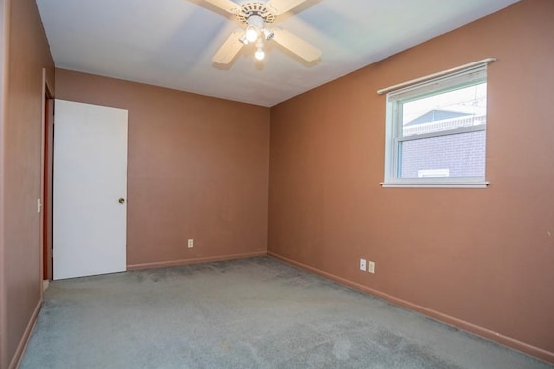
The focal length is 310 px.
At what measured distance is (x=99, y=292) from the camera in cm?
303

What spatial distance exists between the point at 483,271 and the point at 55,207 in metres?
4.23

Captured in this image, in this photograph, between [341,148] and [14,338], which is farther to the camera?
[341,148]

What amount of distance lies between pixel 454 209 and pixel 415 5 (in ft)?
5.25

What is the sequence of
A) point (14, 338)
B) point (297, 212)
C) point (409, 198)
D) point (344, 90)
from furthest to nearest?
point (297, 212)
point (344, 90)
point (409, 198)
point (14, 338)

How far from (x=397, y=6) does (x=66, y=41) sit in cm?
291

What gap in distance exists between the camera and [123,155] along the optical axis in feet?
12.4

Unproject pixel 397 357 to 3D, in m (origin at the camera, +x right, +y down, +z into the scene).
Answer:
(0.79, 1.13, 1.99)

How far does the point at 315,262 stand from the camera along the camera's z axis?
397 centimetres

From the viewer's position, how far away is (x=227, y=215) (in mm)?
4627

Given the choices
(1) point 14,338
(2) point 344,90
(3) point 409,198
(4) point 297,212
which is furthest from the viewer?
(4) point 297,212

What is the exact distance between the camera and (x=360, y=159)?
3.42m

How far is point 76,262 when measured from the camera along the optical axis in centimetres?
348

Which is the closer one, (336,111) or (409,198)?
(409,198)

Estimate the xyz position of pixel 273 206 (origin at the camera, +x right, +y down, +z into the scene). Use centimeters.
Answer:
(-7, 36, 487)

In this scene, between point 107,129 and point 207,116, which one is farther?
point 207,116

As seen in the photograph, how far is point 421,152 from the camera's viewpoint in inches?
116

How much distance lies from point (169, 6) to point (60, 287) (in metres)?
2.97

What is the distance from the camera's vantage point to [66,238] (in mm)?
3439

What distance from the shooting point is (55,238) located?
338 centimetres

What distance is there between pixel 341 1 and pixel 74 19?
2.13 m

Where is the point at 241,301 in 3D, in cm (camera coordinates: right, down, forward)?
(-35, 113, 293)

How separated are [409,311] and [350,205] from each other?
4.03 ft
